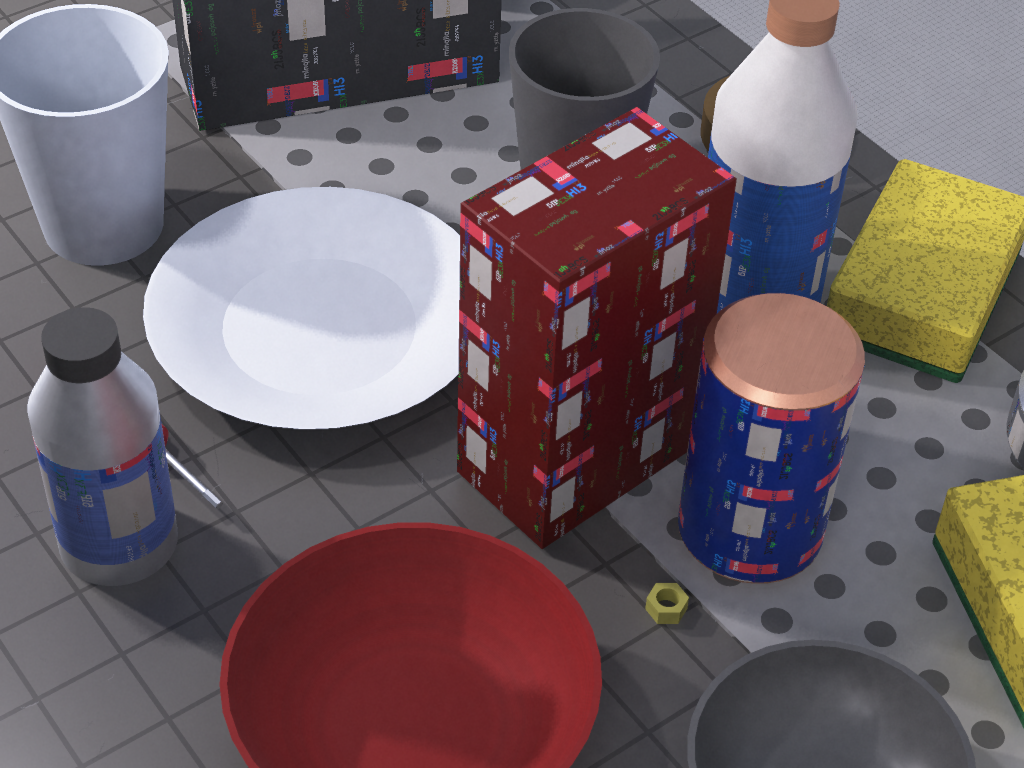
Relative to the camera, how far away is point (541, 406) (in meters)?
0.80

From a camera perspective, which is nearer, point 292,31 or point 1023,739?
point 1023,739

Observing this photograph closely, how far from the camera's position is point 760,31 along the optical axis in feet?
8.75

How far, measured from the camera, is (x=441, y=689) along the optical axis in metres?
0.81

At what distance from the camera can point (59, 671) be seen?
0.82 meters

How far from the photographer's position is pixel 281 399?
91.2 cm

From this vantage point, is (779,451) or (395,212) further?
(395,212)

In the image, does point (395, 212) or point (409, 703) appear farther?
point (395, 212)

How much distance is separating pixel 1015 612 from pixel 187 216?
472mm

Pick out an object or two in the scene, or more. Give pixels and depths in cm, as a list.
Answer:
- plate (309, 308): 96.0 cm
- bottle (784, 154): 85.3 cm

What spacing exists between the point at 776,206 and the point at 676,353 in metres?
0.09

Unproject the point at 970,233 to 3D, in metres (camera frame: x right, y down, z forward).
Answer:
(0.230, -0.075, 0.967)

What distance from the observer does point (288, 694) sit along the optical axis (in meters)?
0.80

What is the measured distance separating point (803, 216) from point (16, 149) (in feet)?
1.24

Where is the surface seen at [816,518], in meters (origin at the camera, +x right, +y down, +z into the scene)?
(0.131, 0.058, 0.831)

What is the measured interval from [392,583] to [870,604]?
210 millimetres

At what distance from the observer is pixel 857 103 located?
100.91 inches

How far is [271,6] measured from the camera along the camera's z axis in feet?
3.32
